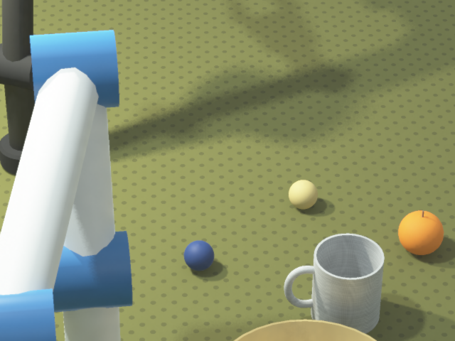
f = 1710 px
Operator: Find the depth of the mug seen at 341,293.
Robot: 209 cm.
Operator: Determine whether the surface at 345,315 or the surface at 326,22 is closer to the camera.
Robot: The surface at 345,315.
Operator: I want to know how far the ball seen at 199,255 is from the camera.
Robot: 221 cm.
Operator: Depth reading at the surface at 139,161?
Robot: 242 cm.
Operator: Estimate the extra distance from the camera to the surface at 191,192 compared with the surface at 57,303.
Robot: 45 cm.
Operator: what depth is the surface at 80,80 at
Robot: 185 cm.
Operator: Work out how far the surface at 58,204 is from the camera's viewpoint.
Robot: 174 cm.
